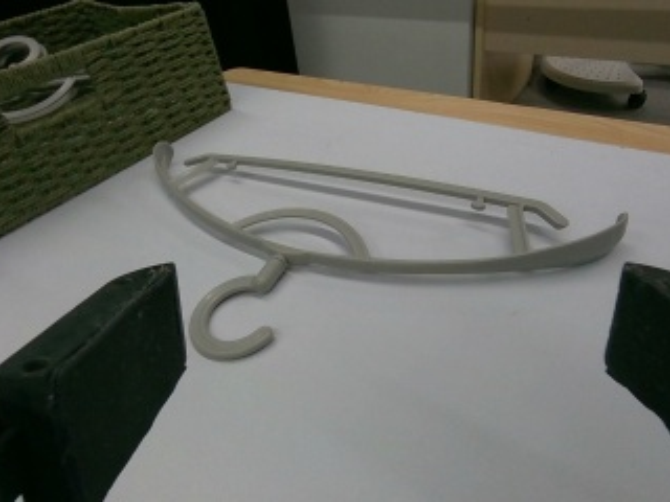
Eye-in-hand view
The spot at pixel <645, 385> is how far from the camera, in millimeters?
Estimated at 80 mm.
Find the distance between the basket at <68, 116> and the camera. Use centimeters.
It's about 42.2 cm away.
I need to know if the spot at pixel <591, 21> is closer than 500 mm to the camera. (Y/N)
N.
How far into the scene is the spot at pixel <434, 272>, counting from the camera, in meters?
0.291 m.
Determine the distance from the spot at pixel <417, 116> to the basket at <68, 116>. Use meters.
Roughly 0.335 m.
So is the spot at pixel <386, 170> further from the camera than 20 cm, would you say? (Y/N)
Y.
